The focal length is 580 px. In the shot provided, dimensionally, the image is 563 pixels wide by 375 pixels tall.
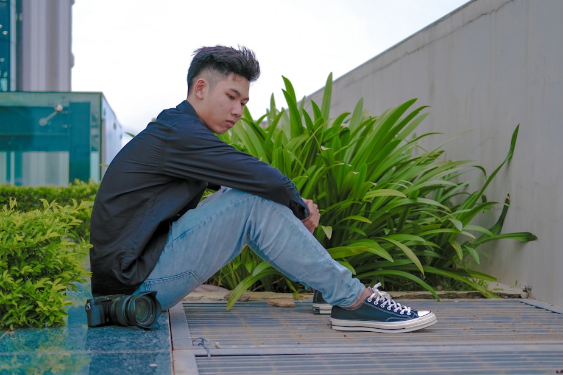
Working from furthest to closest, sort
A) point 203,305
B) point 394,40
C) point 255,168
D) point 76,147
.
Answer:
1. point 76,147
2. point 394,40
3. point 203,305
4. point 255,168

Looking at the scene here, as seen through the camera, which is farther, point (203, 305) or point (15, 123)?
point (15, 123)

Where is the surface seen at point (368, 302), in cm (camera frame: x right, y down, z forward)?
(30, 40, 202)

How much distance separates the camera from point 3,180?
692cm

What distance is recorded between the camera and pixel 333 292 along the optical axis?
1989 millimetres

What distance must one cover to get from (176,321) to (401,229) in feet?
4.39

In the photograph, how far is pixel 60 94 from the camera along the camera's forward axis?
6.78 m

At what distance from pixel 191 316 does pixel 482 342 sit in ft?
3.51

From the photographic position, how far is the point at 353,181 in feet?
9.07

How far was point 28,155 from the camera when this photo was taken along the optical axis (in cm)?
684

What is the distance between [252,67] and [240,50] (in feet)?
0.25

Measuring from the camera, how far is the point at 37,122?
6.82 metres

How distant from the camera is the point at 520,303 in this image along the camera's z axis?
2655 mm

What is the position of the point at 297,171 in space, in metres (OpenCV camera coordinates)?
(0.08, -0.08, 2.91)

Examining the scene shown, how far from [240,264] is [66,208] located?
1.03 meters

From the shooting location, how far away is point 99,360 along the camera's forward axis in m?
1.50

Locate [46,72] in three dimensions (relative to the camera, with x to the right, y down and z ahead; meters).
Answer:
(-7.14, -3.51, 17.65)

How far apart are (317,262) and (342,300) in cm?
19

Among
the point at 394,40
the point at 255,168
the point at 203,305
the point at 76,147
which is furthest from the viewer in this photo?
the point at 76,147

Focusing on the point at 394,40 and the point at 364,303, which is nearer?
the point at 364,303

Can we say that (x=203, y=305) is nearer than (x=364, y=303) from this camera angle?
No

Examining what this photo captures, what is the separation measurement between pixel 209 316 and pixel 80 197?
12.8 feet

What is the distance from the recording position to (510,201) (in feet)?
9.90
